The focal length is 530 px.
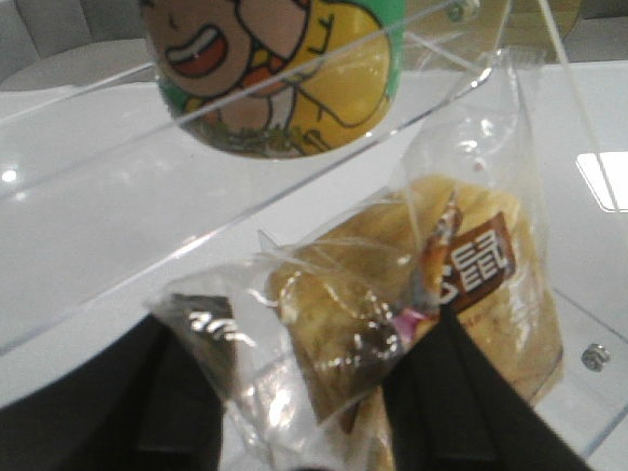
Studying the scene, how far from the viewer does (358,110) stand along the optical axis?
0.124m

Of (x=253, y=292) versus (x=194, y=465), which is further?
(x=253, y=292)

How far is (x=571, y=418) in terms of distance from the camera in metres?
0.285

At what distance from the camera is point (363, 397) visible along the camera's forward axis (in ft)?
0.334

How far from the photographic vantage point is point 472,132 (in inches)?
6.40

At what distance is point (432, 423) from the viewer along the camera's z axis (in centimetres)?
8.0

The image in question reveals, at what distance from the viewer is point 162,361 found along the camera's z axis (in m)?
0.095

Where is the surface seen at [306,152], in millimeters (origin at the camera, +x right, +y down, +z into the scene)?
(-2, -20, 128)

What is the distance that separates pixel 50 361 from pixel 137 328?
255mm

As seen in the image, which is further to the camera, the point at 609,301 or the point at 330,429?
the point at 609,301

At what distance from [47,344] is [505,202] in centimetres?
29.2

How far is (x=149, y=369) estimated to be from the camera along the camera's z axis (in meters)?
0.089

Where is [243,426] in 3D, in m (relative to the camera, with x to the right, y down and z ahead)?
(-0.013, 0.034, 0.097)

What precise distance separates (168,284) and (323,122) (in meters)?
0.240

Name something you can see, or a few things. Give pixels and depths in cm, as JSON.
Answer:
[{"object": "green cartoon-printed cup", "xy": [279, 56], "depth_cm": 10.7}]

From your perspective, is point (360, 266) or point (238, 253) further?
point (238, 253)

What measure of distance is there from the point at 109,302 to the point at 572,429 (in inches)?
11.02

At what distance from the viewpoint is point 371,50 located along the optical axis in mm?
114
